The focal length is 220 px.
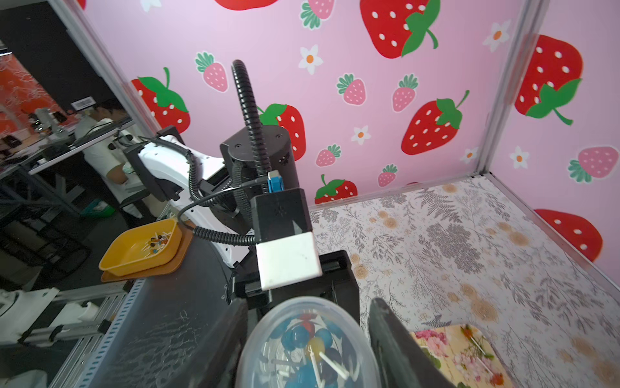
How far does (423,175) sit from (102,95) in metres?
1.096

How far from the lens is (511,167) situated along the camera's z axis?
2.177ft

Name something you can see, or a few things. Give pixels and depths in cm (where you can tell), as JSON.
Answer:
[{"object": "candies", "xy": [312, 346]}, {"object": "yellow bin", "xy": [144, 244], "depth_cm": 83.7}, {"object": "translucent lid", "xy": [294, 312]}]

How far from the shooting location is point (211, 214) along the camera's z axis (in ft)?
1.403

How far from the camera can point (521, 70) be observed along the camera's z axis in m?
0.569

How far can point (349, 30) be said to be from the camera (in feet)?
1.733

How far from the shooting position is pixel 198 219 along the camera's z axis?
0.443 metres

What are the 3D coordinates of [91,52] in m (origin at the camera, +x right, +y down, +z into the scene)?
(-0.522, -0.312, 0.525)

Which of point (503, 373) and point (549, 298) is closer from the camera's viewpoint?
point (503, 373)

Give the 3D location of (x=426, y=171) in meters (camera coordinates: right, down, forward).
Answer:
(0.437, -0.064, 0.789)

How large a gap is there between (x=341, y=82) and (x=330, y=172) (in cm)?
28.2

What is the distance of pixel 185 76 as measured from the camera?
0.580 metres

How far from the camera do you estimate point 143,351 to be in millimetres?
561

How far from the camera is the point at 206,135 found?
68.3 centimetres

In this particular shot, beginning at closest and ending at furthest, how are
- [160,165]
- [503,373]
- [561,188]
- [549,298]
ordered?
[160,165] → [503,373] → [549,298] → [561,188]

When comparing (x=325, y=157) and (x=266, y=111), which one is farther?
(x=325, y=157)

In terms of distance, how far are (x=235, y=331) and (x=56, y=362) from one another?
940 millimetres

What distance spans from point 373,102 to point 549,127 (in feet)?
1.404
